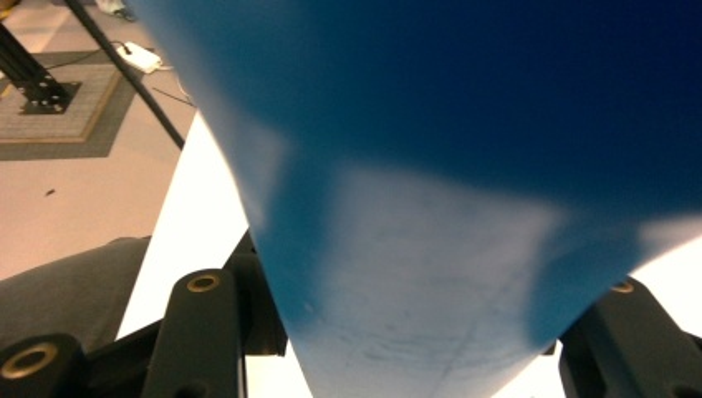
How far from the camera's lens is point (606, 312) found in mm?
66

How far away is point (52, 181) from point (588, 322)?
148.5 cm

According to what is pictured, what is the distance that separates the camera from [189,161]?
1.150 feet

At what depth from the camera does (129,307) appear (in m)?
0.28

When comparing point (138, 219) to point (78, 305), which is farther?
point (138, 219)

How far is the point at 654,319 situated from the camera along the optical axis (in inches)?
2.56

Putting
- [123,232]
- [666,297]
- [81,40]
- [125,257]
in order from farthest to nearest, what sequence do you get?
[81,40], [123,232], [125,257], [666,297]

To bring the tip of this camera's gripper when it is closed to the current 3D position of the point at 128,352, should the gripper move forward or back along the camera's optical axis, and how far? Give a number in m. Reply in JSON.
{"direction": "back", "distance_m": 0.046}

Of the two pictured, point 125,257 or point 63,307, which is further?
point 125,257

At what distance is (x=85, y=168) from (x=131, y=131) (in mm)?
191

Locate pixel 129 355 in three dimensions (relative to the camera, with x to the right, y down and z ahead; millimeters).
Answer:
(-41, 29, 66)

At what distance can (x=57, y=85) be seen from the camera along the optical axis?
1.30 metres

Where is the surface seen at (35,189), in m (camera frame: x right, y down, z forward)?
(-1.001, -0.031, 1.137)

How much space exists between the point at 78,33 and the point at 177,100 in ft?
2.35

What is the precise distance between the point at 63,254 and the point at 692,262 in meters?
1.31

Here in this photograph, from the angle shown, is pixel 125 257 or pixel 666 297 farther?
pixel 125 257

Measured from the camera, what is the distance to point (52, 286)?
1.199 ft

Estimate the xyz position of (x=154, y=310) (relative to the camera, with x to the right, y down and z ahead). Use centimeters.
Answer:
(-14.9, 8.5, 27.3)

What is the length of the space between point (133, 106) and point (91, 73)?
278mm

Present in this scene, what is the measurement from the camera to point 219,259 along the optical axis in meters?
0.29

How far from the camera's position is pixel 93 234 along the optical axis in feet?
3.43

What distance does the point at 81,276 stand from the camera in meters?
0.38

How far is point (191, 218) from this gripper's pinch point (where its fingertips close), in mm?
252

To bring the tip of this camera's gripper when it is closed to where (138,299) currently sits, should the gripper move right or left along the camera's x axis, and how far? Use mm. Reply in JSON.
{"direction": "left", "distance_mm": 174}

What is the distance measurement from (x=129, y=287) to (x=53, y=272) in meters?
0.08

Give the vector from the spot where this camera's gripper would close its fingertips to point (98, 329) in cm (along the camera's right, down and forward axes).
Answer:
(-26.2, 12.2, 24.7)

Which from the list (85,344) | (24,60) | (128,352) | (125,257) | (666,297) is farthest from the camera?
(24,60)
